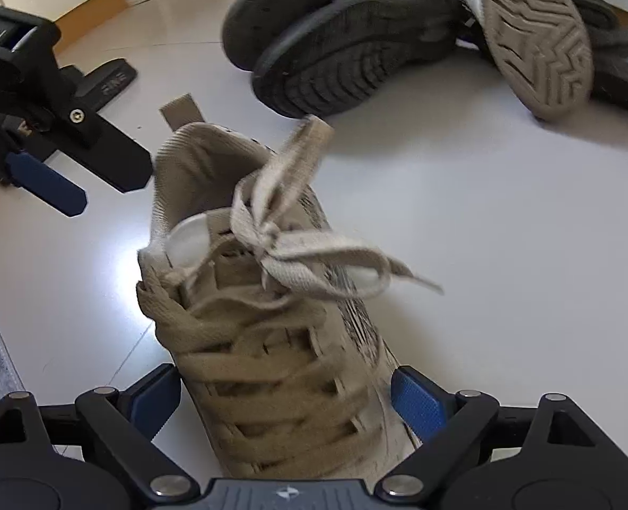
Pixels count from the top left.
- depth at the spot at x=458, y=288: 25 centimeters.
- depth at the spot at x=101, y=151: 13 centimeters.
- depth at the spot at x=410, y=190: 31 centimeters.
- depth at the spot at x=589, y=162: 31 centimeters.
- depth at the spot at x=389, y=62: 38 centimeters.
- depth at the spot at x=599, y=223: 26 centimeters.
